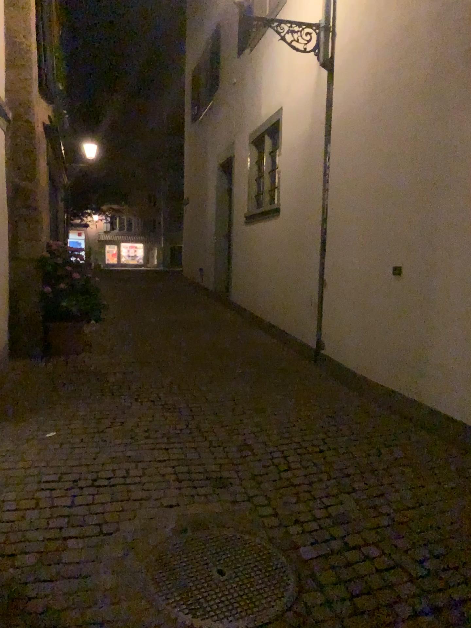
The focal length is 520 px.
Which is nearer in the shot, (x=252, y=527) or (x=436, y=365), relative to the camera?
(x=252, y=527)

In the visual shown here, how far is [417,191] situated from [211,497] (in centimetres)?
285

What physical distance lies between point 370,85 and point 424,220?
144cm

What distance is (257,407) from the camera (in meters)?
4.66

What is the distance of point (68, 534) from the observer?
2.65 m

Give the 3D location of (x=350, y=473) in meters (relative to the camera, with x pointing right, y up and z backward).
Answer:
(0.76, -1.08, -3.40)

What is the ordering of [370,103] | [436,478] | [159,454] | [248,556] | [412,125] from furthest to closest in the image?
[370,103] > [412,125] > [159,454] > [436,478] > [248,556]

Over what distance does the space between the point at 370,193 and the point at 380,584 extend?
10.8 feet

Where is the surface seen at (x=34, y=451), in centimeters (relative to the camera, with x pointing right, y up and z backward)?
(-136, -98, -356)

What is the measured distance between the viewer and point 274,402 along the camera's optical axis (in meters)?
4.77

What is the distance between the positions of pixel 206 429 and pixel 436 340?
75.4 inches

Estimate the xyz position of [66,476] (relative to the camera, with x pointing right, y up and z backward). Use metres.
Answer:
(-1.04, -1.05, -3.25)

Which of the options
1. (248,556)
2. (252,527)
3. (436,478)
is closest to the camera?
(248,556)

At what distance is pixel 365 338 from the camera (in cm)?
485

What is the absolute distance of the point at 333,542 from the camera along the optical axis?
2711 mm

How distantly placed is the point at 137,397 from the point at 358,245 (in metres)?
2.49

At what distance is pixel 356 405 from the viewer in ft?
15.1

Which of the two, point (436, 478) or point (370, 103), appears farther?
point (370, 103)

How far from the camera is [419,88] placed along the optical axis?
13.7 feet

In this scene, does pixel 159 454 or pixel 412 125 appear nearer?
pixel 159 454

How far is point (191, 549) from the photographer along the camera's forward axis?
8.59 ft

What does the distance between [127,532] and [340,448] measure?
1.69 meters

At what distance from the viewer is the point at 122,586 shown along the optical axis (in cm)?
232
